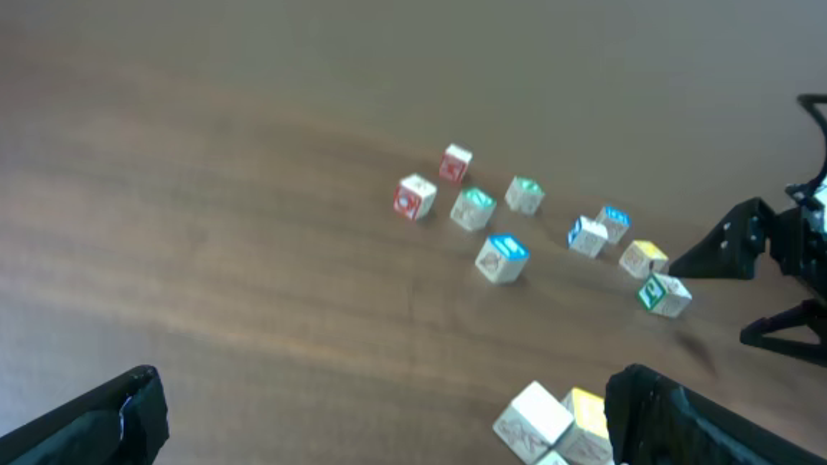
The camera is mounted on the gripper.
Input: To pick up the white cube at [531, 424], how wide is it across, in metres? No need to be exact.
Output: about 0.04 metres
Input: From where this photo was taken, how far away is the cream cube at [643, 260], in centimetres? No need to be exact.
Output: about 50 centimetres
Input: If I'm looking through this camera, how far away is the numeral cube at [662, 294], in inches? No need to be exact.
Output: about 18 inches
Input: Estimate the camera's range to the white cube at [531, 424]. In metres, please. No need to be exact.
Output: about 0.26 metres
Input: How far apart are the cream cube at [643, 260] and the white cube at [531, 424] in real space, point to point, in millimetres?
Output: about 311 millimetres
